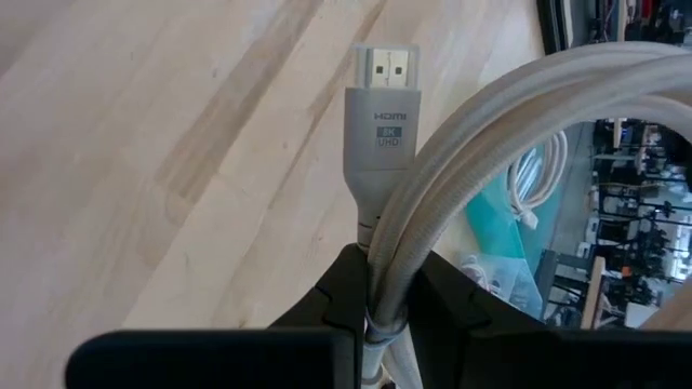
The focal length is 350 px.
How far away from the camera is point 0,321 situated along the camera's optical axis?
0.142m

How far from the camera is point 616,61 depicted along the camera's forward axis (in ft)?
0.258

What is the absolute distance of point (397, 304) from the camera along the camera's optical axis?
3.44 inches

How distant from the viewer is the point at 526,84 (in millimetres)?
80

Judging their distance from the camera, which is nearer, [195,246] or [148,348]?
[148,348]

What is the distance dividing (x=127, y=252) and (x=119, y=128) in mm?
61

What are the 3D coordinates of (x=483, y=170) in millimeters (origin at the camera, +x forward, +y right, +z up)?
(80, 31, 6)

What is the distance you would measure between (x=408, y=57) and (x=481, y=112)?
23mm

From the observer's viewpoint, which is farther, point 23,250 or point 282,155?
point 282,155

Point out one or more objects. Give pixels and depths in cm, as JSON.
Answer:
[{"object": "HDMI plug", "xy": [381, 133], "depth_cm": 8.9}]

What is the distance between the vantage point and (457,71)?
415 millimetres

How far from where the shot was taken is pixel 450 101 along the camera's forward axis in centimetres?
41.3

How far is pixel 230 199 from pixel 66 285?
0.089 metres

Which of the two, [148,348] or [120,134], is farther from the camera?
[120,134]

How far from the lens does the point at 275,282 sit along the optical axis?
25.3 centimetres

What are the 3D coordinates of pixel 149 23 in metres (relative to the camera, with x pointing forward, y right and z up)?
(0.165, -0.094, 0.082)

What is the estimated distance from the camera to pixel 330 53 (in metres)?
0.256

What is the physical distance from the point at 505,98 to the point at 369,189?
0.127 ft
